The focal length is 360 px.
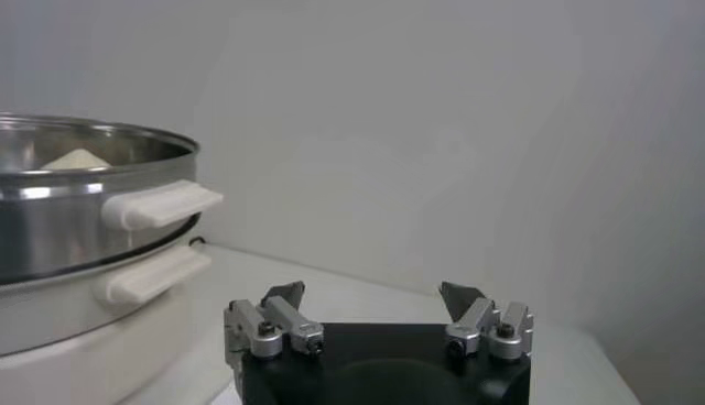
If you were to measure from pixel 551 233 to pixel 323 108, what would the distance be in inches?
15.15

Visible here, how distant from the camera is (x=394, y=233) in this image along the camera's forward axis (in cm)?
57.5

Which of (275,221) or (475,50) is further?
(275,221)

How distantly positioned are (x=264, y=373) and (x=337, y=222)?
0.46 meters

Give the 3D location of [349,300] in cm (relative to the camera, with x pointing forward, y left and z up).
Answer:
(54.7, 1.0, -14.7)

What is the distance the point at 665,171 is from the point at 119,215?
1.999 ft

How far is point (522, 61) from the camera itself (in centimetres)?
47.3

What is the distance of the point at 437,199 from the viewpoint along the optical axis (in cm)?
54.5

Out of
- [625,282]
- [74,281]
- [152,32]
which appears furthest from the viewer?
[152,32]

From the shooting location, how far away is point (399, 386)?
0.408ft

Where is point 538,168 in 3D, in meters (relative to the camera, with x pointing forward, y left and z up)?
(0.500, -0.253, 0.049)

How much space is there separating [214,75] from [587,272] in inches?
25.61

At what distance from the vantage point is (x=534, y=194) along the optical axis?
51.0 centimetres

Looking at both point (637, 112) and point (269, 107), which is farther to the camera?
point (269, 107)

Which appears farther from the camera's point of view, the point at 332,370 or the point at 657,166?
the point at 657,166

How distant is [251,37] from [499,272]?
52.7cm

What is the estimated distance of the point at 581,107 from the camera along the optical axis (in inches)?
18.47

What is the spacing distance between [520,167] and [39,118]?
61.6cm

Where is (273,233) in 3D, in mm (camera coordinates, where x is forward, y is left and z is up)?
(625, 144, -52)

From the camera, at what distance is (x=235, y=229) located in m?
0.64

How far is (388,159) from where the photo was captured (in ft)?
1.80

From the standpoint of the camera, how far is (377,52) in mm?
516

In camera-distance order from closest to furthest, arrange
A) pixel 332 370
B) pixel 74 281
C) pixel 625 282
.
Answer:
pixel 332 370
pixel 74 281
pixel 625 282
